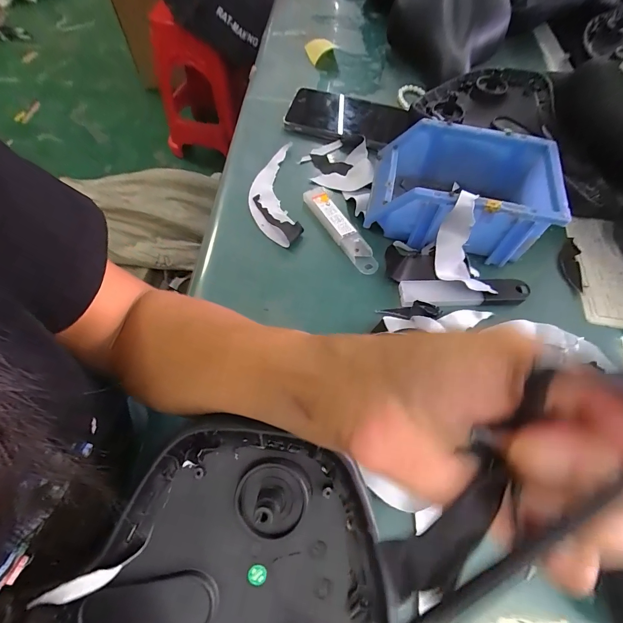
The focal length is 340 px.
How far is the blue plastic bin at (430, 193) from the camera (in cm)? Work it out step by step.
Endpoints: (373, 180), (571, 220)
Real size ≈ 21.8 cm
Size in the image = √((571 - 373)² + (220 - 180)²) = 202 px
Depth = focal length · real size / size in the image = 340 · 21.8 / 202 = 36.7 cm
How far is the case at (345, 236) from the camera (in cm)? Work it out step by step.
Endpoints: (309, 190), (375, 273)
Real size ≈ 11.8 cm
Size in the image = √((375 - 309)² + (273 - 190)²) = 106 px
Depth = focal length · real size / size in the image = 340 · 11.8 / 106 = 37.8 cm
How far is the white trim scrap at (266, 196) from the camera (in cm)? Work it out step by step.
Endpoints: (274, 154), (287, 248)
Real size ≈ 11.2 cm
Size in the image = √((287 - 274)² + (248 - 154)²) = 95 px
Depth = focal length · real size / size in the image = 340 · 11.2 / 95 = 40.1 cm
